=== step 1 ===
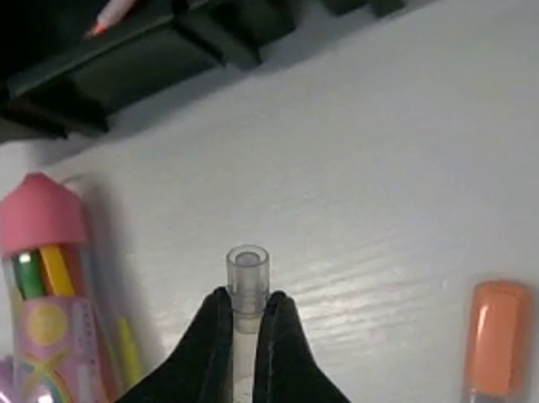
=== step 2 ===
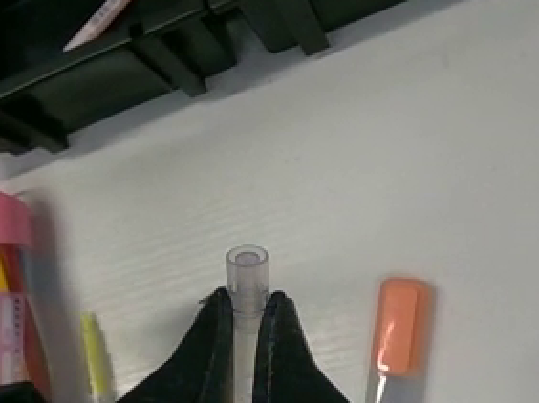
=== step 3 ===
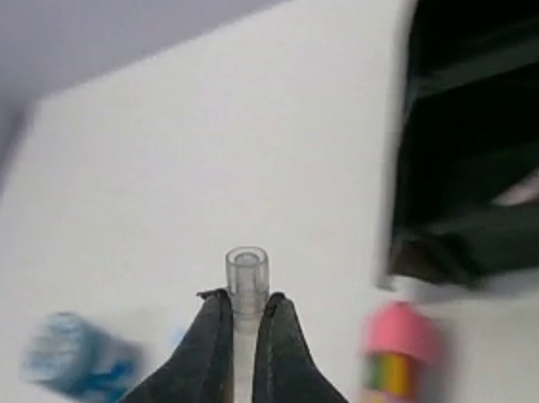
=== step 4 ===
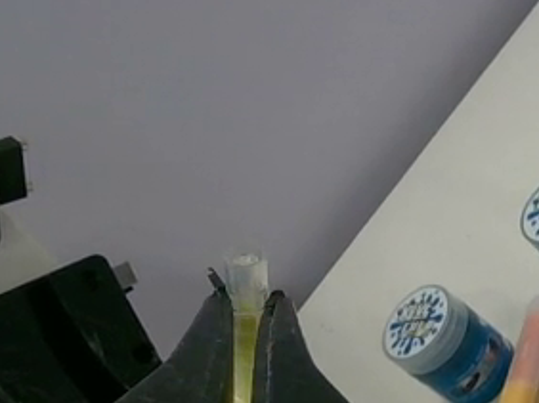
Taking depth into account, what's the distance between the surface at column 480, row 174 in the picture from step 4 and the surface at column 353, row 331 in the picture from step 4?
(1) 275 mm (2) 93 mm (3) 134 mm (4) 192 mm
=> 4
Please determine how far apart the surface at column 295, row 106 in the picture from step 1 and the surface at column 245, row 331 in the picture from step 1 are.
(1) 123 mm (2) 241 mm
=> 2
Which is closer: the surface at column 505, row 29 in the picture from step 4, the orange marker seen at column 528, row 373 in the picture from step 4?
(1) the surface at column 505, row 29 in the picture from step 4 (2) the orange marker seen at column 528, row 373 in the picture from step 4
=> 2
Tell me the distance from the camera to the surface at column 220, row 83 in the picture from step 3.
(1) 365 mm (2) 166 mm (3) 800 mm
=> 3
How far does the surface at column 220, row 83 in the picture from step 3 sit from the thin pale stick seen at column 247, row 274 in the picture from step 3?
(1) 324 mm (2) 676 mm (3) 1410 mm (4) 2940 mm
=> 2
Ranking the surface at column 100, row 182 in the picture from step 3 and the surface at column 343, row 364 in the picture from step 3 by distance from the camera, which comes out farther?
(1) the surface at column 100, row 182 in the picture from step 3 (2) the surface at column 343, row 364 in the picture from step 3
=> 1
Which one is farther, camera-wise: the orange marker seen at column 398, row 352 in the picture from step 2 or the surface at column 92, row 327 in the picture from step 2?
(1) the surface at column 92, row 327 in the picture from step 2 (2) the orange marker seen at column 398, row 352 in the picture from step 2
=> 1
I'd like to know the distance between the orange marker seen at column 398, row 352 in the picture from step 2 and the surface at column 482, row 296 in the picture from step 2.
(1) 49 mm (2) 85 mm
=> 1
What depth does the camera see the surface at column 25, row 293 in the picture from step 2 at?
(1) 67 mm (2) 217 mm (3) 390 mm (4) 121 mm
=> 3
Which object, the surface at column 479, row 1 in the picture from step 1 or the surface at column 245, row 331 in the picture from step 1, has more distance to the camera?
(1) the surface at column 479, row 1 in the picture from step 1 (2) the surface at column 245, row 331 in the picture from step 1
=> 1
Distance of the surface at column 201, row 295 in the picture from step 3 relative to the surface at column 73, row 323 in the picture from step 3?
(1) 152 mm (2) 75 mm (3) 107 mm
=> 3
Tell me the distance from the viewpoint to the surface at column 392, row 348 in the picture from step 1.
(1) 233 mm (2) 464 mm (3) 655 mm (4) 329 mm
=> 4
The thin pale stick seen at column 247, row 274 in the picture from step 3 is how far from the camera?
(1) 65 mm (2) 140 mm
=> 2
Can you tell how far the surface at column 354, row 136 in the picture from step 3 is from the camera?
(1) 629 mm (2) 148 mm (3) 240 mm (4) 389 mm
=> 1
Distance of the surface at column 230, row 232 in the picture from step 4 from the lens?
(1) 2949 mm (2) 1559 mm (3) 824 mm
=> 3
